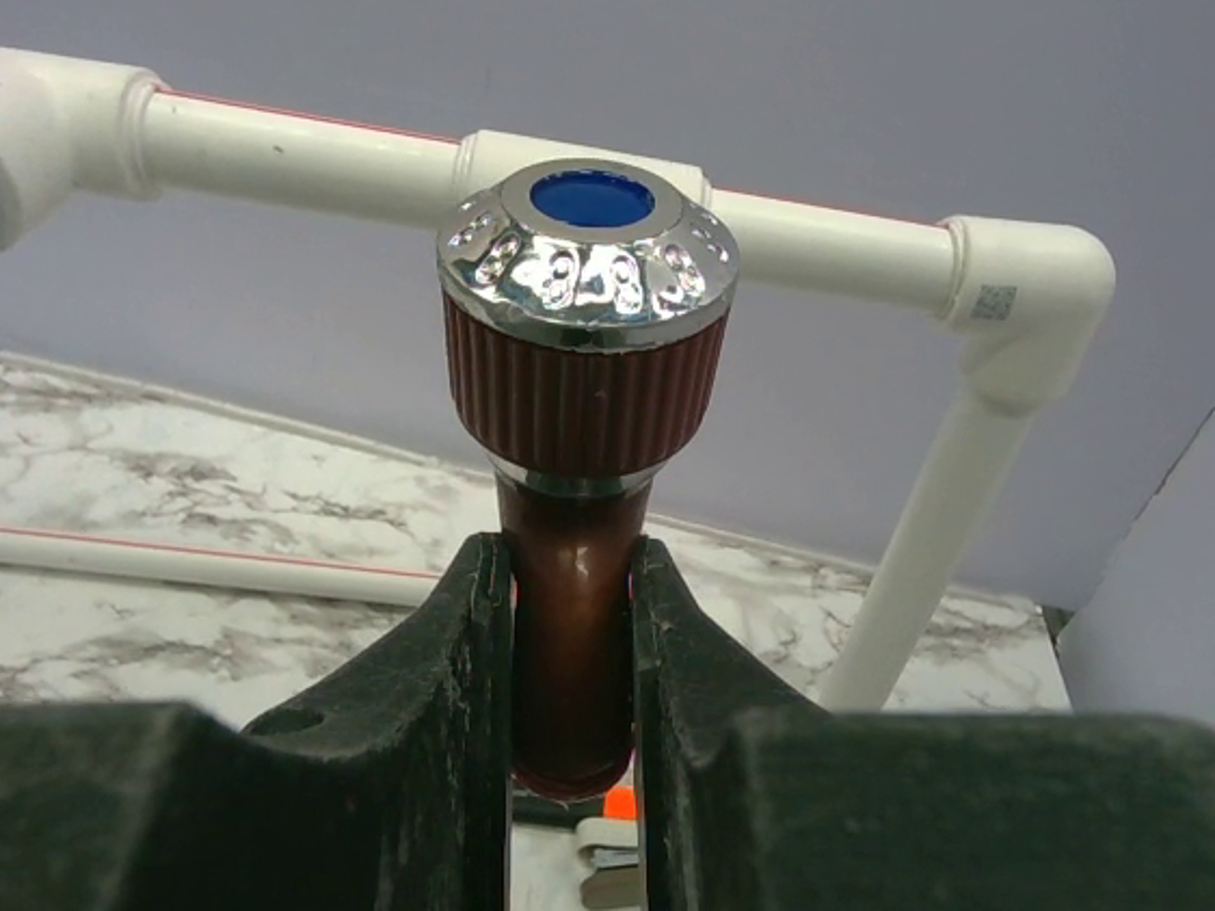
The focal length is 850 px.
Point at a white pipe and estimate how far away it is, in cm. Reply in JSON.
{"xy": [980, 438], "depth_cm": 27.4}
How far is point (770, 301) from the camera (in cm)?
61.1
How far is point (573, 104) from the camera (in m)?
0.554
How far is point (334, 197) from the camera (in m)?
0.229
